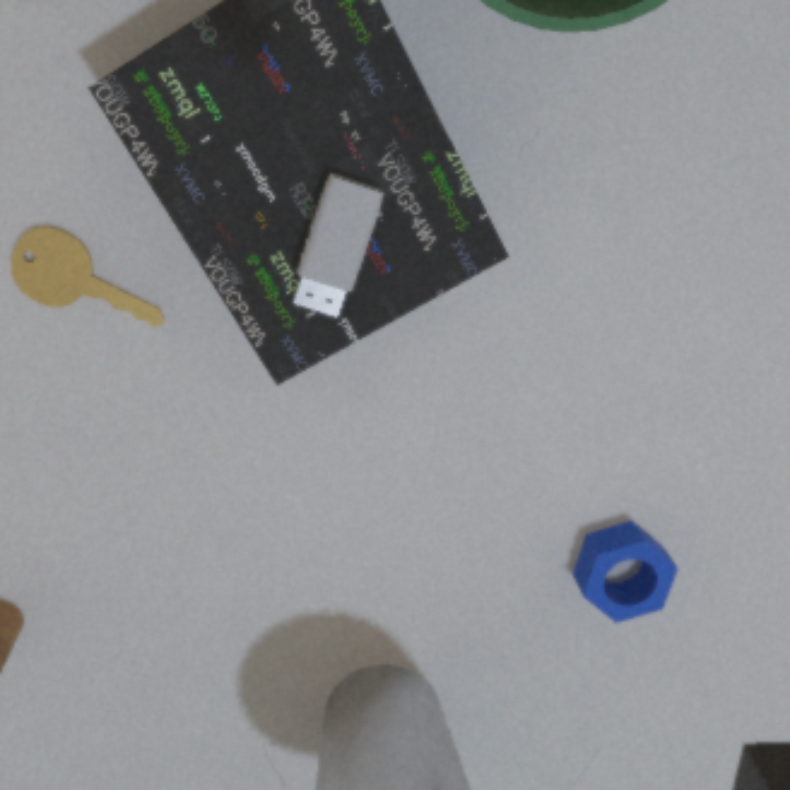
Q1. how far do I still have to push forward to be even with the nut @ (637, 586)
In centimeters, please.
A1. 26.1 centimeters.

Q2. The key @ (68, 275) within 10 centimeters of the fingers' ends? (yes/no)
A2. No.

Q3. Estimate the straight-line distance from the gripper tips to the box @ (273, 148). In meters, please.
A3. 0.233 meters.

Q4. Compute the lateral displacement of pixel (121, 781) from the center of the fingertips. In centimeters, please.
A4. Left 9.4 centimeters.

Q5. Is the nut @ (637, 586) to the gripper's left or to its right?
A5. Right.

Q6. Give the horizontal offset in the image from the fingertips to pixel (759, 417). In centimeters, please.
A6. Right 15.7 centimeters.

